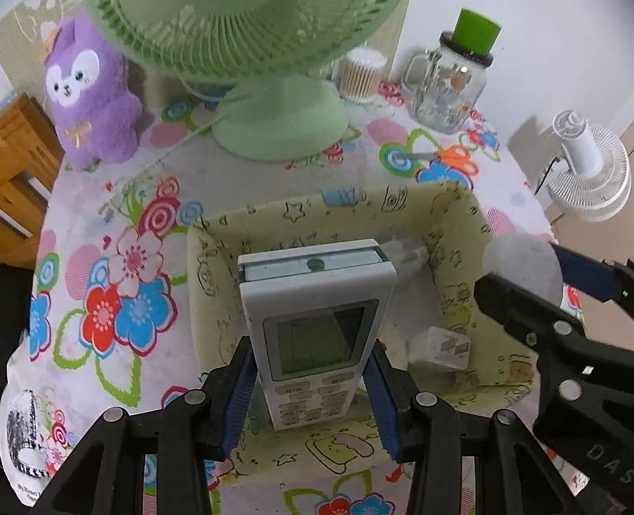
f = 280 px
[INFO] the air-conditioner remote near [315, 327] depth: 3.3 inches
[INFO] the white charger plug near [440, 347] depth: 7.1 inches
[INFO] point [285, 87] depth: 11.2 inches
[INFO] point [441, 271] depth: 8.9 inches
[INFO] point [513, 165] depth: 13.7 inches
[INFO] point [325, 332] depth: 3.4 inches
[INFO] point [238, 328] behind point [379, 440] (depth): 2.7 inches
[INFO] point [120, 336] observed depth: 8.3 inches
